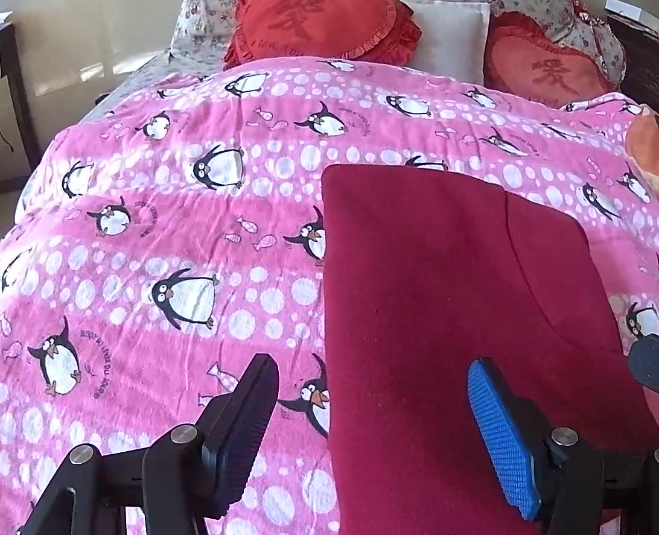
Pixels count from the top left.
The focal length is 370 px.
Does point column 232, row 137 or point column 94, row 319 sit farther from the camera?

The more distant is point column 232, row 137.

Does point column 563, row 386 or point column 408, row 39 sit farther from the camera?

The more distant is point column 408, row 39.

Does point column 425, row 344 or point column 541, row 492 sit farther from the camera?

The more distant is point column 425, row 344.

